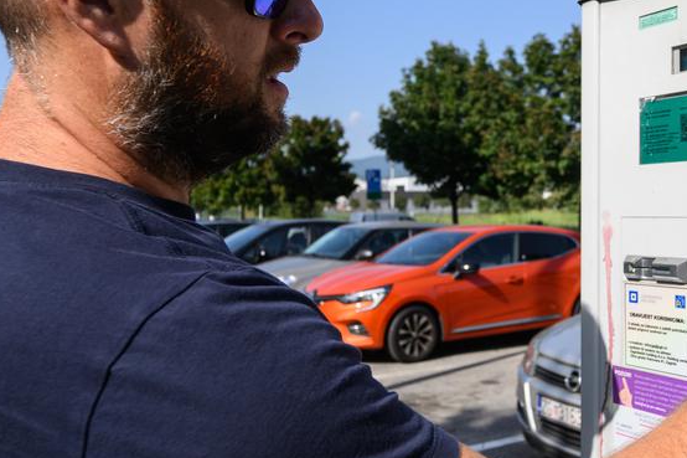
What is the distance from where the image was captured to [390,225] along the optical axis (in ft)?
39.8

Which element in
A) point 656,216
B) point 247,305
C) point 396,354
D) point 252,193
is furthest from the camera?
point 252,193

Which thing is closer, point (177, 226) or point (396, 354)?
point (177, 226)

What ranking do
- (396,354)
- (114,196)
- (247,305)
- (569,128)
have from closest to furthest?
(247,305) → (114,196) → (396,354) → (569,128)

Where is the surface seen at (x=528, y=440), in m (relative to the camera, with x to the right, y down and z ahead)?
(1.17, 1.32, 5.05)

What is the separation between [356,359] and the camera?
99 cm

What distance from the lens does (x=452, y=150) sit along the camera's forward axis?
80.9ft

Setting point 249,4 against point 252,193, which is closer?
point 249,4

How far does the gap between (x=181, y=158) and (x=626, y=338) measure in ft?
3.12

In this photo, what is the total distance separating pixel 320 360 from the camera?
0.92 metres

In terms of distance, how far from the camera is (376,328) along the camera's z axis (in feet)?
28.6

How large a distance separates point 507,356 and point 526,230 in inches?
61.3

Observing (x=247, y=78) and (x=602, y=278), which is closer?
(x=247, y=78)

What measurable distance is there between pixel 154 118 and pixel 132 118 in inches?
1.1

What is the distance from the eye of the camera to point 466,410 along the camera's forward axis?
6.79 metres

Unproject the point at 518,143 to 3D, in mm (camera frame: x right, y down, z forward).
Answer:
(4819, -2333, 22023)

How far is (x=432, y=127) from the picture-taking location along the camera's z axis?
2500 centimetres

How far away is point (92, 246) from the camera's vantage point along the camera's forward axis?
100 cm

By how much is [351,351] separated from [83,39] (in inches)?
22.3

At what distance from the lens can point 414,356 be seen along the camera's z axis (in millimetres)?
8984

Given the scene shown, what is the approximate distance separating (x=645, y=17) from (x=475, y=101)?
23543 millimetres

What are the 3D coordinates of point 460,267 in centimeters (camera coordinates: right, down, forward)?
(131, 42, 895)

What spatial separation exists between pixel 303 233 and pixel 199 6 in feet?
43.0
